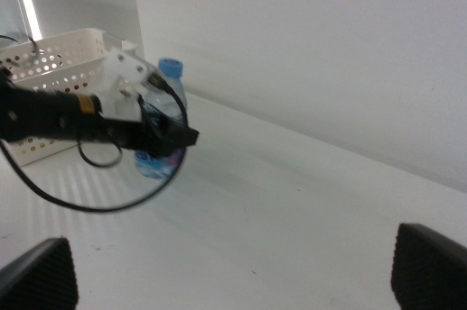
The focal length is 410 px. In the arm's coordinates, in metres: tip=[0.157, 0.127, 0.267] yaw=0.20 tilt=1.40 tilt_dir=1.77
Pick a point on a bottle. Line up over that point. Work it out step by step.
Bottle: pixel (167, 76)
Where the gripper would land: below the image
Offset right in the image ≈ -0.070 m
Offset up in the image ≈ 0.398 m
Image right, in the arm's axes = (cos(yaw), sin(yaw)) = (cos(0.20), sin(0.20)) = (0.980, 0.199)
Image up, in the arm's axes = (-sin(yaw), cos(yaw)) = (-0.199, 0.980)
Move = offset right · image right + offset up · image up = -0.070 · (0.980, 0.199) + 0.398 · (-0.199, 0.980) = (-0.148, 0.376) m
Target = tip + move = (0.157, 0.127) + (-0.148, 0.376) = (0.009, 0.503) m
Distance to move = √((-0.148)² + 0.376²) = 0.404 m
Lined up to begin with (within 0.02 m)? 0.404 ≥ 0.02, so no
